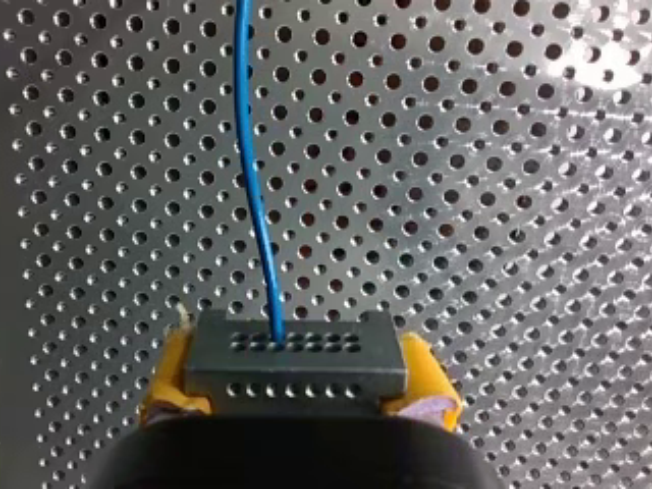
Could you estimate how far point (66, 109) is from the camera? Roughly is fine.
Roughly 34 cm.
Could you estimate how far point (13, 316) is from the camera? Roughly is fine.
Roughly 38 cm.
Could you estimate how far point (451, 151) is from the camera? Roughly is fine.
Roughly 35 cm.
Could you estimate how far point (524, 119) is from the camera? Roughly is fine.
Roughly 34 cm.
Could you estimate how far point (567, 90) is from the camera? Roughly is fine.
Roughly 34 cm.
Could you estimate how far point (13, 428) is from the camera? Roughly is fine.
Roughly 41 cm.
